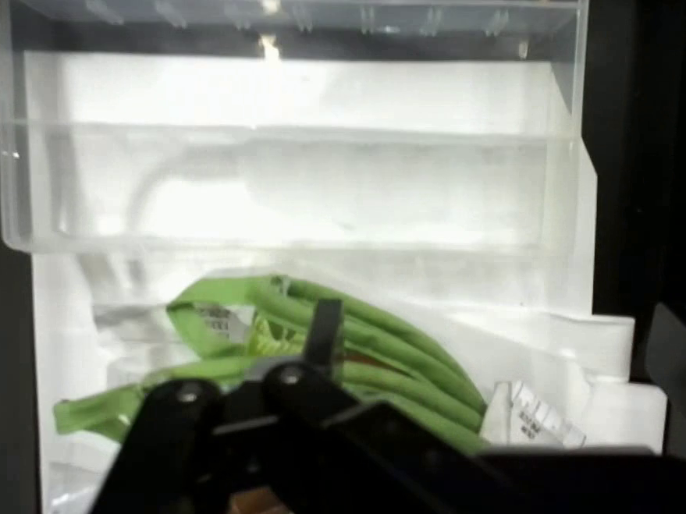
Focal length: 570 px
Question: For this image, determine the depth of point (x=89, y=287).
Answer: Its depth is about 0.236 m.

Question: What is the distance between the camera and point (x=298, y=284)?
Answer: It's about 0.226 m away.

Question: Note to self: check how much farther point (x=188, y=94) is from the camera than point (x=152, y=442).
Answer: Around 0.135 m, I think.

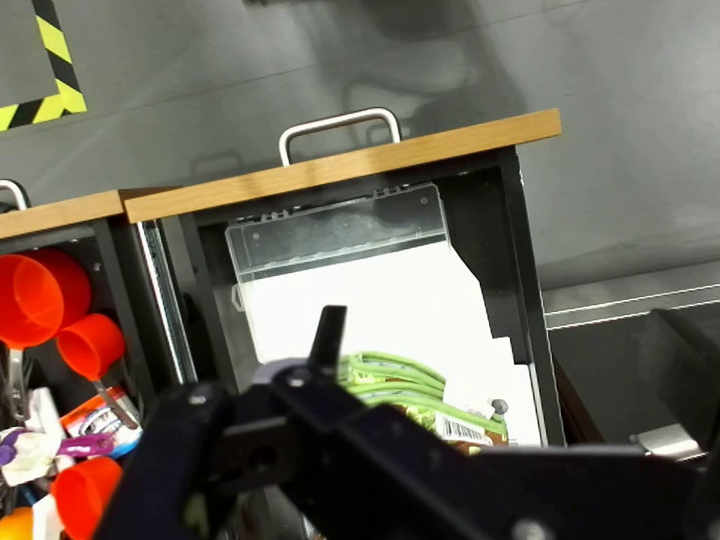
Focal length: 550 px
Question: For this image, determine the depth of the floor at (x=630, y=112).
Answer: Its depth is about 1.120 m.

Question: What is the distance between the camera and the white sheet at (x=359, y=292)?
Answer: It's about 0.525 m away.

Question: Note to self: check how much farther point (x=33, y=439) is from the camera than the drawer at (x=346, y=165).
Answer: Around 0.153 m, I think.

